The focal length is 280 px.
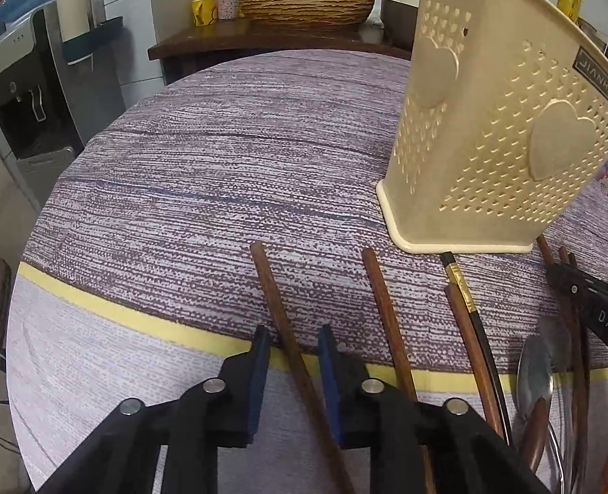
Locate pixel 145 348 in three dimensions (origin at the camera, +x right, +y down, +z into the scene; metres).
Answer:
(-0.079, 0.050, 0.117)

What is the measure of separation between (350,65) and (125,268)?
0.402 metres

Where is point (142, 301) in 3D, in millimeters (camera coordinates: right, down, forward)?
(-87, 28, 131)

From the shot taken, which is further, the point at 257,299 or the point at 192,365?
the point at 257,299

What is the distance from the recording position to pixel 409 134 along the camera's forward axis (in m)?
0.135

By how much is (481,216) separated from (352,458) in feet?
0.471

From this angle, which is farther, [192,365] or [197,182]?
[197,182]

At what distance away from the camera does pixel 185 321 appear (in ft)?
0.420

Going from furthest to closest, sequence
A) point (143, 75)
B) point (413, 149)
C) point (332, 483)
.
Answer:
point (143, 75) > point (413, 149) > point (332, 483)

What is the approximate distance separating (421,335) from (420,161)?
8.8cm

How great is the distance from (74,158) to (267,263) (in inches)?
29.20

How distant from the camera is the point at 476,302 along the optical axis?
0.144 metres

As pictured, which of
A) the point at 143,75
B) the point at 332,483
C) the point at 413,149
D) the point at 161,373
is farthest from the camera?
the point at 143,75

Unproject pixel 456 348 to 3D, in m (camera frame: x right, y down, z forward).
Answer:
(0.083, 0.053, 0.127)

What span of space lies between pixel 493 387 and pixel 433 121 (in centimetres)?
13.7

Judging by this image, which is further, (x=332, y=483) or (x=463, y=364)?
(x=463, y=364)

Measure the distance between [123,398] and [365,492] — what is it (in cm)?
12.2

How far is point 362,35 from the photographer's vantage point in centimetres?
55.5

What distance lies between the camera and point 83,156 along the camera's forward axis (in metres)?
0.209

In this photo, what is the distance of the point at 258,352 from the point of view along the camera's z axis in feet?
0.304

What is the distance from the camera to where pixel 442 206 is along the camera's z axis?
13.3 centimetres

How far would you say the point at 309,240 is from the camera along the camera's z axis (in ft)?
0.531

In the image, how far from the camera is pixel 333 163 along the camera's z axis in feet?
0.669
